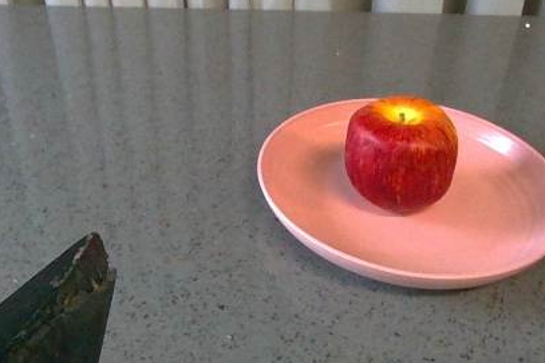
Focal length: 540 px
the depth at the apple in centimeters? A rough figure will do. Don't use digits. thirty centimetres
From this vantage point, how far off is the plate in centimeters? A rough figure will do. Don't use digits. thirty-one centimetres
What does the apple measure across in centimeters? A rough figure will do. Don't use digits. seven centimetres
